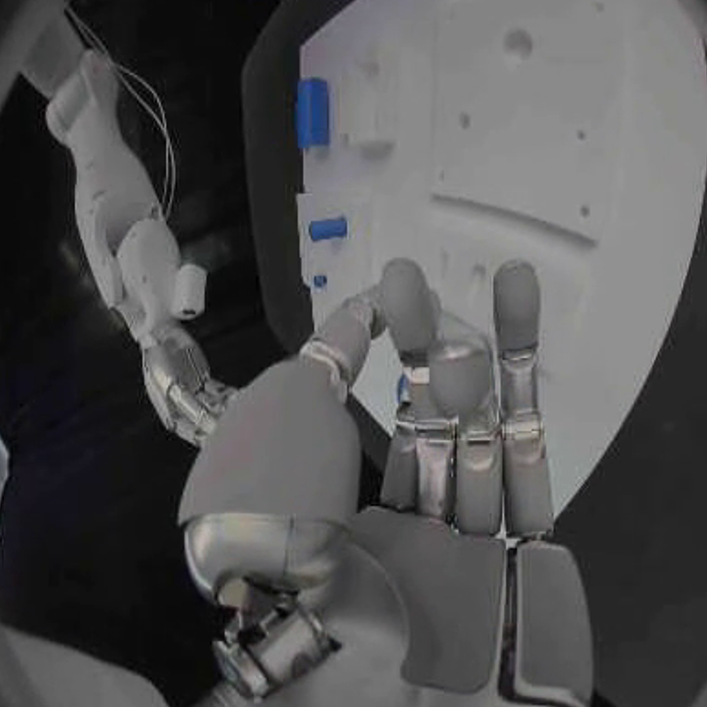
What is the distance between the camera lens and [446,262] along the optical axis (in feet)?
0.509

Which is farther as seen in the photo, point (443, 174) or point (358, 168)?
point (358, 168)

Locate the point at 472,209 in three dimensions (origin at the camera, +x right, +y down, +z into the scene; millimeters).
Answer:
(72, -73, 133)

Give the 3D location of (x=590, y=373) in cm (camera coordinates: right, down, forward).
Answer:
(13.3, 0.7, 9.9)

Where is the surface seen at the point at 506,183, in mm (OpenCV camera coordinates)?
(83, -77, 109)

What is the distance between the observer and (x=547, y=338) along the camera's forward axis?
112 mm

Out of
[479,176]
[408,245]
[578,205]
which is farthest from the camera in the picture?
[408,245]

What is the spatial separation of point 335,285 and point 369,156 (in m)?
0.122

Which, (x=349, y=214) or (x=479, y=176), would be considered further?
(x=349, y=214)

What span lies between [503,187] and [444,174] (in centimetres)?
4.0

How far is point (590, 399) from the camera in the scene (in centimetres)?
10.1

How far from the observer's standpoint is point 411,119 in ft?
0.473

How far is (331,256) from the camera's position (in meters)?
0.264

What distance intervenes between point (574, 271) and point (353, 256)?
18.5cm

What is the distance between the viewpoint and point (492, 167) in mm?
113

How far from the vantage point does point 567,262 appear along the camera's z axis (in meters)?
0.096

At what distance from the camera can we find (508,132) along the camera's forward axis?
0.099 metres

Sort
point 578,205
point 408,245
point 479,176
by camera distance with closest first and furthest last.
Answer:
point 578,205
point 479,176
point 408,245

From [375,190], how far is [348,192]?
0.037m

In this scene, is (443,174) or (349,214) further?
(349,214)

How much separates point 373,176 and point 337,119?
69 millimetres

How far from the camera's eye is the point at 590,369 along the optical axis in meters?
0.098
